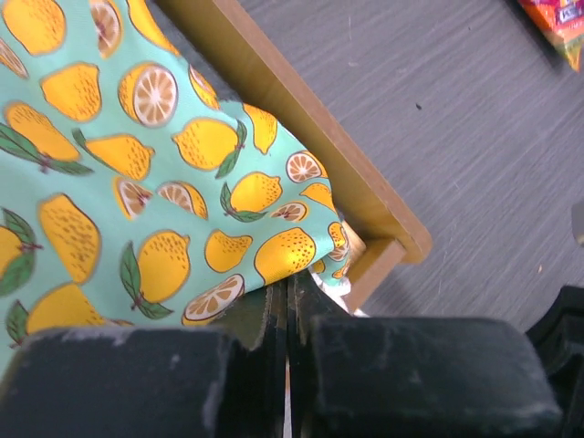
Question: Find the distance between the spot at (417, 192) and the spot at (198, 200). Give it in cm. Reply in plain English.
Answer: The distance separating the spot at (417, 192) and the spot at (198, 200) is roughly 21.6 centimetres.

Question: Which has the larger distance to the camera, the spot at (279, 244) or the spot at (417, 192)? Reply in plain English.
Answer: In terms of distance to the camera, between the spot at (279, 244) and the spot at (417, 192) the larger belongs to the spot at (417, 192).

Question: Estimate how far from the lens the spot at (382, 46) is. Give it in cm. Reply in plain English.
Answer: The depth of the spot at (382, 46) is 31.3 centimetres.

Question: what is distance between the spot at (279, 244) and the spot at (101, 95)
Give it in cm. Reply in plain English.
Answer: Taking depth into account, the spot at (279, 244) and the spot at (101, 95) are 10.1 centimetres apart.

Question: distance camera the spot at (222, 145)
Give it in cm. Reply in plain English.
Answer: As far as I can tell, the spot at (222, 145) is 16.0 centimetres from the camera.

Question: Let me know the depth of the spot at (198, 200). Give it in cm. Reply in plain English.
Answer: The estimated depth of the spot at (198, 200) from the camera is 15.6 centimetres.

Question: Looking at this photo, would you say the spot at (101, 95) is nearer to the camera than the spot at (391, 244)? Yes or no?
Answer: Yes.

